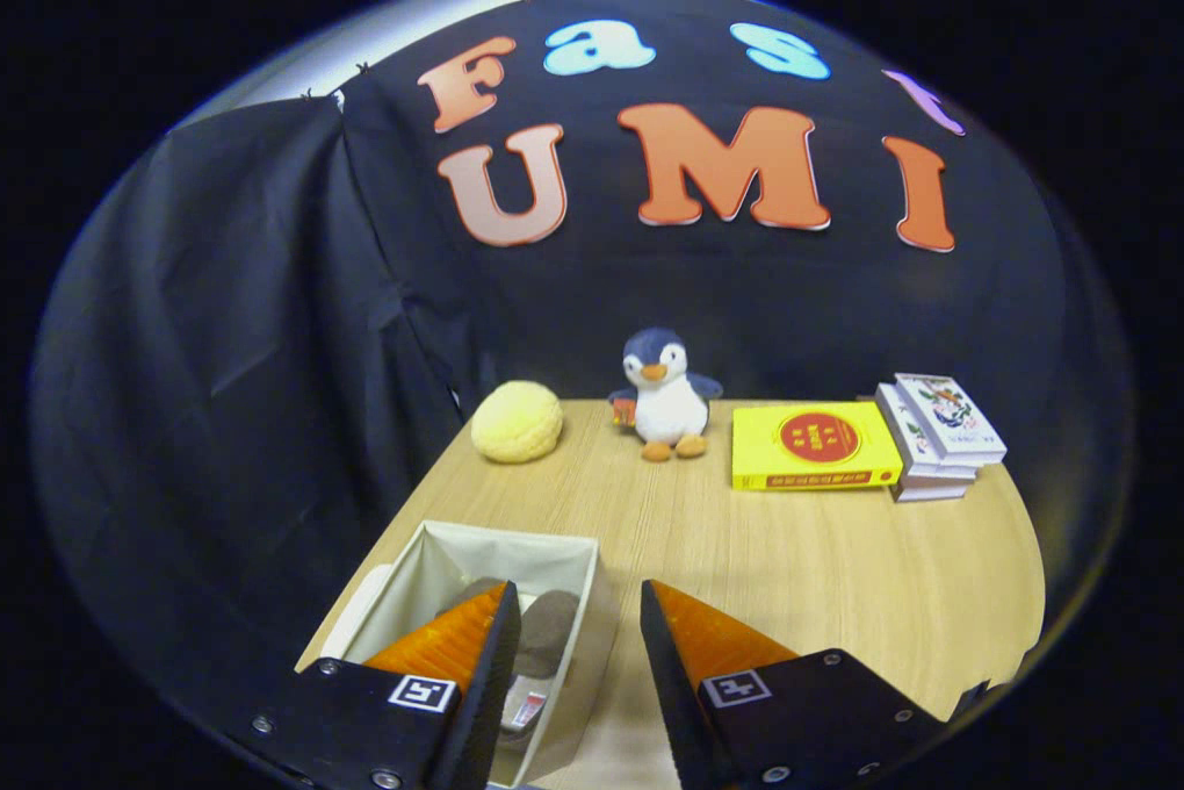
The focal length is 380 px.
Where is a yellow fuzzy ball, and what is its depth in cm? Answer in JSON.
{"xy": [517, 422], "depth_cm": 61.7}
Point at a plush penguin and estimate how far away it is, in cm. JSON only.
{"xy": [665, 395], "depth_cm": 57.5}
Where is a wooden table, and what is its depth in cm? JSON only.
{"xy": [820, 581], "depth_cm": 36.2}
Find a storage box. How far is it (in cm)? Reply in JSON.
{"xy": [576, 669], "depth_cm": 22.6}
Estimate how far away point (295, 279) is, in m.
0.622
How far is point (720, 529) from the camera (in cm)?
46.8
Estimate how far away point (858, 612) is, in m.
0.306
